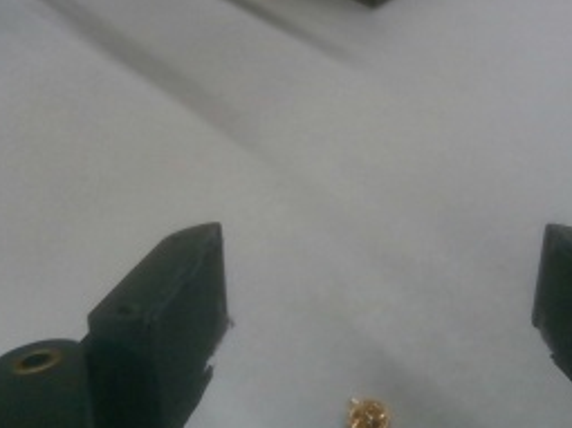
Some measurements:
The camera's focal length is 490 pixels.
Q1. depth of the point at (546, 330)
A1. Depth: 8.9 cm.

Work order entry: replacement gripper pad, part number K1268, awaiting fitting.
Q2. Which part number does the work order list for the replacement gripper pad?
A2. The work order lists part number K1268.

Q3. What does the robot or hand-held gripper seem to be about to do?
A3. Pick up a small object

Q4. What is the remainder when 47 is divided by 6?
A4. 5

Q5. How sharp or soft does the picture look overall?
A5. Rather soft and grainy

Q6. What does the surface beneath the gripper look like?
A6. Plain, smooth and light grey

Q7. The point at (252, 193) vs the point at (469, 337): is the first one nearer the camera?
A7. No.

Q8. distance camera the small brass nut at (368, 422)
A8. Close to 13.5 cm.

